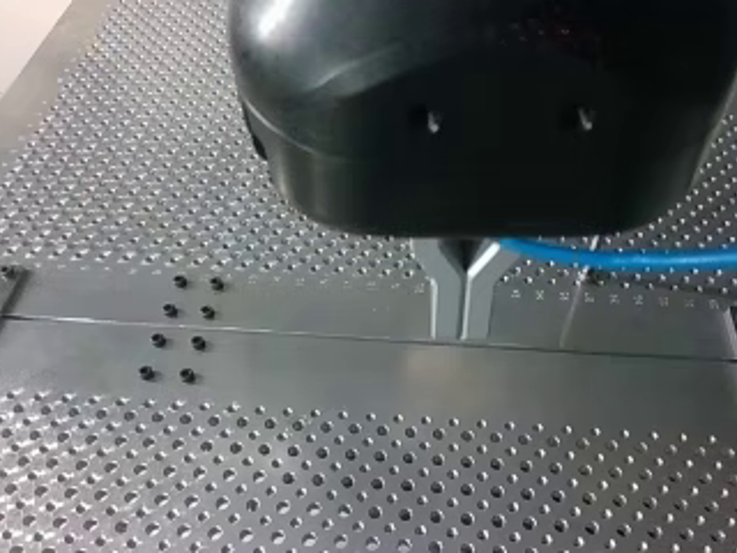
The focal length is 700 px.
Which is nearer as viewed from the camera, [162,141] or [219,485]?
[219,485]

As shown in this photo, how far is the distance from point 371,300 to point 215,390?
5.57 inches

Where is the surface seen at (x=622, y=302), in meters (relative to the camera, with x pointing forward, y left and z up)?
(0.562, -0.208, -0.022)

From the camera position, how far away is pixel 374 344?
54.1 centimetres

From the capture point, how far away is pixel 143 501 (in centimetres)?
46.2

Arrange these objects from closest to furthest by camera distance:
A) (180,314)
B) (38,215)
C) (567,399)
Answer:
(567,399)
(180,314)
(38,215)

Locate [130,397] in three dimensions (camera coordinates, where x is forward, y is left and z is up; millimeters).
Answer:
(515, 172, -88)

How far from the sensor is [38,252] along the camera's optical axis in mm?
614

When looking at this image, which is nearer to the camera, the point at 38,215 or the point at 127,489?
the point at 127,489

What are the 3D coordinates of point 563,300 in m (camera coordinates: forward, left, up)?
(0.565, -0.159, -0.020)

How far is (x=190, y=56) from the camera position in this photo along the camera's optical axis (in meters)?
0.813

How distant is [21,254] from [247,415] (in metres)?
0.262

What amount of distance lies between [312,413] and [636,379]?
24.3cm

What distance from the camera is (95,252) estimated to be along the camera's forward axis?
0.613m

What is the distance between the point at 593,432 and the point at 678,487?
65 mm

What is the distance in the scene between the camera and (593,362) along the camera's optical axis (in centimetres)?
52.4

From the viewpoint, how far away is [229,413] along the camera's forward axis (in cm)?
50.4

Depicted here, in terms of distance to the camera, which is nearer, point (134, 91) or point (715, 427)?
point (715, 427)

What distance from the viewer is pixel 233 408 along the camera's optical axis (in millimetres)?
509

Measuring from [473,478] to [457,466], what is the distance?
0.013 m

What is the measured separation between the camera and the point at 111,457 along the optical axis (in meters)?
0.485

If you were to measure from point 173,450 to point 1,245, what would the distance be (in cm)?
26.8

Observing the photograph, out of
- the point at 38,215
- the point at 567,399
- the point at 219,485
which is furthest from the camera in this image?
the point at 38,215
